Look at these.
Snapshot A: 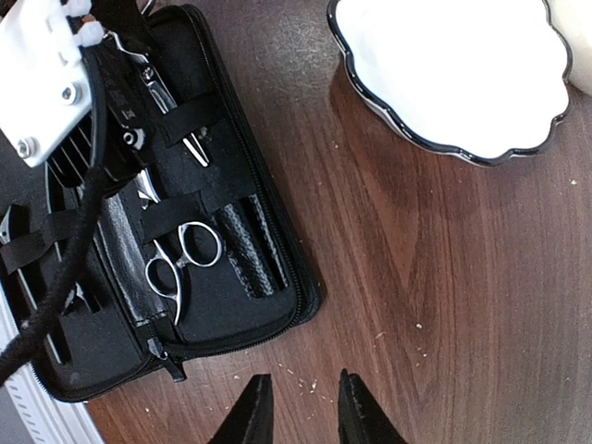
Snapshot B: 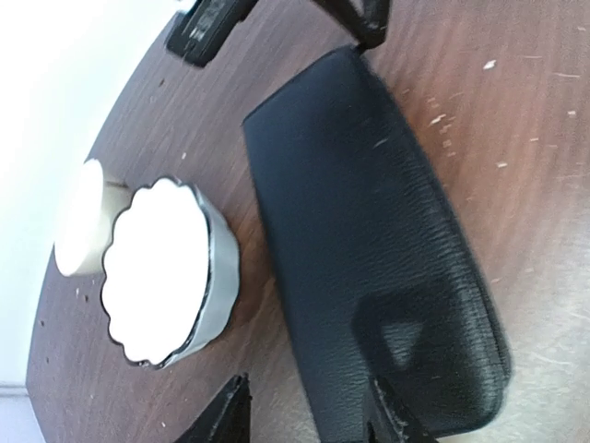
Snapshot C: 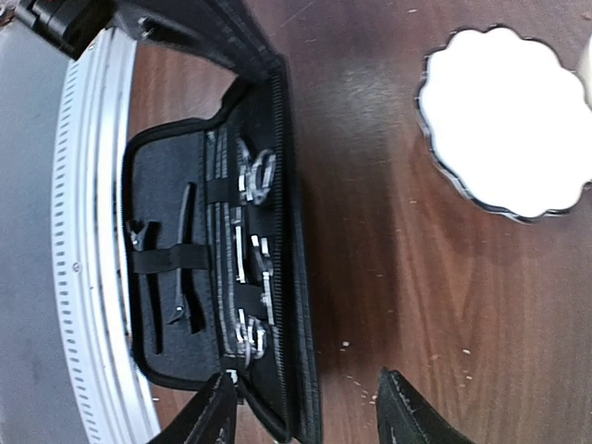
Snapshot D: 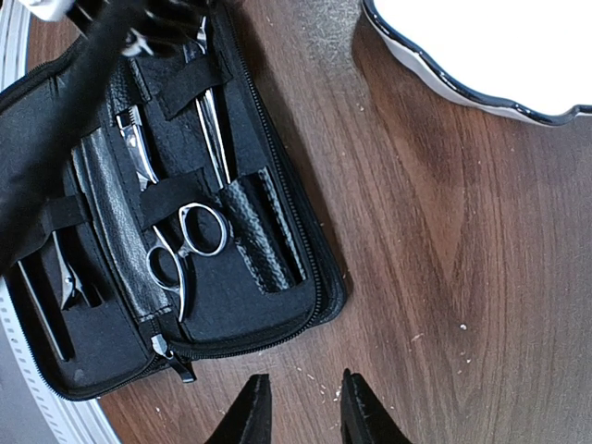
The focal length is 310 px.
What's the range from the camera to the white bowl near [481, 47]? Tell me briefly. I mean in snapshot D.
The camera sees the white bowl near [481, 47] at a depth of 8.5 cm.
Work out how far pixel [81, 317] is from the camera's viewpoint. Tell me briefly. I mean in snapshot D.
Looking through the camera, pixel [81, 317] is about 15.5 cm away.
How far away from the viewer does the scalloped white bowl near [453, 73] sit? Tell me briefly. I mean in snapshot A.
The scalloped white bowl near [453, 73] lies at roughly 12.4 cm from the camera.
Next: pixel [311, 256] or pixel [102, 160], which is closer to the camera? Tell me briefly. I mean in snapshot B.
Measured from the camera, the closer of pixel [311, 256] and pixel [102, 160] is pixel [311, 256].
